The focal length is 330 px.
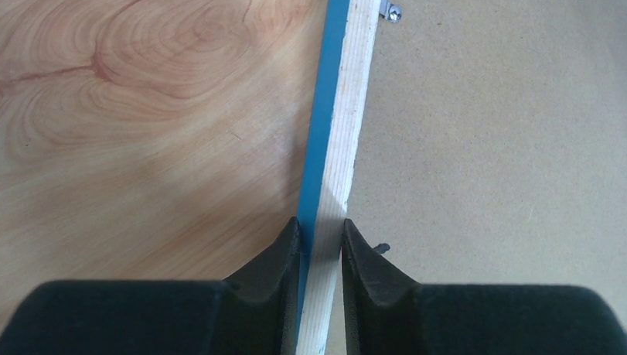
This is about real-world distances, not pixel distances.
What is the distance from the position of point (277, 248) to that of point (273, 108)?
63mm

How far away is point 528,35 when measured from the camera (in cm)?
19.0

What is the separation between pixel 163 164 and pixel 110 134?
2.0cm

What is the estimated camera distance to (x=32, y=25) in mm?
107

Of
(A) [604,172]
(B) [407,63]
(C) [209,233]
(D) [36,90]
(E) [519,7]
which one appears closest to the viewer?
(D) [36,90]

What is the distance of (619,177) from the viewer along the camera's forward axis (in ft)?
0.81

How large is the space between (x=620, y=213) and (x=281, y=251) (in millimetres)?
300

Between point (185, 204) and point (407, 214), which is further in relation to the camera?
point (407, 214)

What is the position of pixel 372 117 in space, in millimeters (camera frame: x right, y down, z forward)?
(28, -29, 161)

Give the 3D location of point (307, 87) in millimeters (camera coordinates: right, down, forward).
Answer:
(-3, -39, 146)

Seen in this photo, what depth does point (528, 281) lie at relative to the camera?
0.22 metres

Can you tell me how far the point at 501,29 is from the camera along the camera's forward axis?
18.2 cm

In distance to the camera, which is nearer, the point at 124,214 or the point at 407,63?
the point at 124,214

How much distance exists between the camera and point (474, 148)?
0.18 m

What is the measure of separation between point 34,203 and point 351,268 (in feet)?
0.35

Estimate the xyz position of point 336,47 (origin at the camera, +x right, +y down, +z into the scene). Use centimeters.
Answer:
(1.0, -5.3, 13.6)

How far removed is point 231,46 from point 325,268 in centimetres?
9.7

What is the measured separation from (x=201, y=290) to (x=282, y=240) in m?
0.08

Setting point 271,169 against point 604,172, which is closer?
point 271,169

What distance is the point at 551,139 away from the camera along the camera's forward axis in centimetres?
20.6

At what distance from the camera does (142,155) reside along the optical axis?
4.90 inches

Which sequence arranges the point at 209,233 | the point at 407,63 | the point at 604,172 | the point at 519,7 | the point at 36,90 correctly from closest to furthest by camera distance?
1. the point at 36,90
2. the point at 209,233
3. the point at 407,63
4. the point at 519,7
5. the point at 604,172

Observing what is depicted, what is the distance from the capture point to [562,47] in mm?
201
